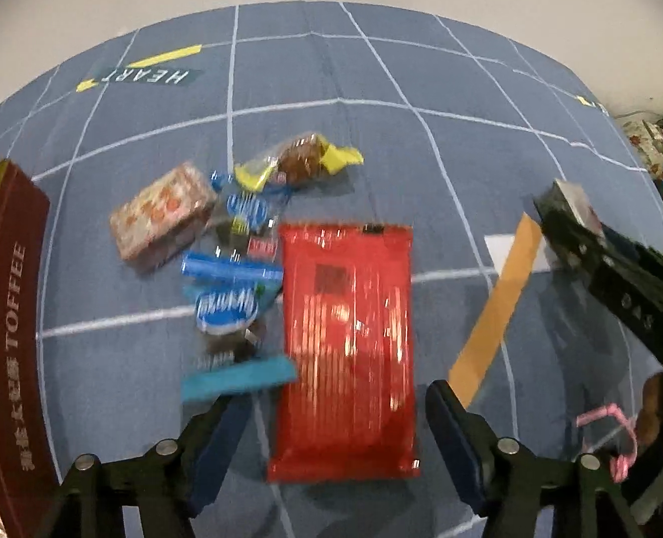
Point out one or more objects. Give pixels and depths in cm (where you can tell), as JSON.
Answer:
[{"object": "open toffee tin", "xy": [10, 325]}, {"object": "blue-wrapped biscuits", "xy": [228, 310], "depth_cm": 10.8}, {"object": "red packet", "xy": [349, 345], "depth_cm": 11.8}, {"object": "pink patterned packet", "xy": [161, 215], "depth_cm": 11.9}, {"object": "yellow-ended candy", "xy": [301, 157], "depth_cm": 13.9}]

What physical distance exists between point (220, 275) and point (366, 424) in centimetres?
8.2

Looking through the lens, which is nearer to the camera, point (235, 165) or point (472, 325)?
point (472, 325)

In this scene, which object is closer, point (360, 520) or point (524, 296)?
point (360, 520)

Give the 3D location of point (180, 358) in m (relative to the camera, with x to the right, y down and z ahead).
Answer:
(-0.066, 0.038, 0.119)

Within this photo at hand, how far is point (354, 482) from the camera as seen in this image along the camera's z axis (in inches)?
4.20

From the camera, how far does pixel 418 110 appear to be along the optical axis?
19.8 centimetres

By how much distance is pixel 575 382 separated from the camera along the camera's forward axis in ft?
0.44

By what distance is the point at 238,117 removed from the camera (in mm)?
177

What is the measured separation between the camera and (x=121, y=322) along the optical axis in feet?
0.40

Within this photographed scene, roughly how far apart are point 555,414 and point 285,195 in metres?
0.19

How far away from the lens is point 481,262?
0.505 ft

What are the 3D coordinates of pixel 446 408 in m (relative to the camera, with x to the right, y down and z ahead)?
(0.038, 0.044, 0.088)

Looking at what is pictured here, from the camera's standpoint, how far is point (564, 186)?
0.15 metres

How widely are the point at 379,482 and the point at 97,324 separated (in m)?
0.15

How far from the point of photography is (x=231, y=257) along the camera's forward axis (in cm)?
12.3

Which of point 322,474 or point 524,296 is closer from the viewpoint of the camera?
point 322,474

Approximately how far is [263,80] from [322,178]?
0.359ft
